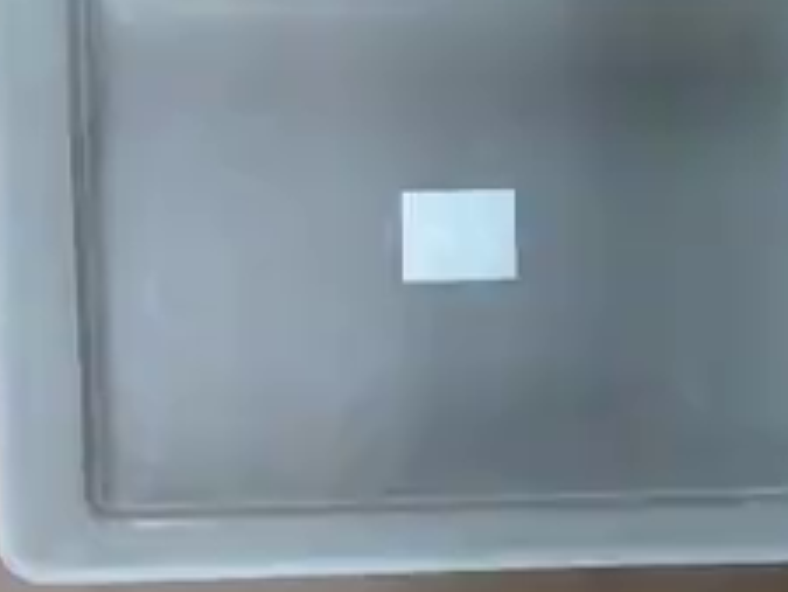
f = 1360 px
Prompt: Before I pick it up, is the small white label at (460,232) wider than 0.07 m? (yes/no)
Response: no

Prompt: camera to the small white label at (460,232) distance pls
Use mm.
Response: about 548 mm

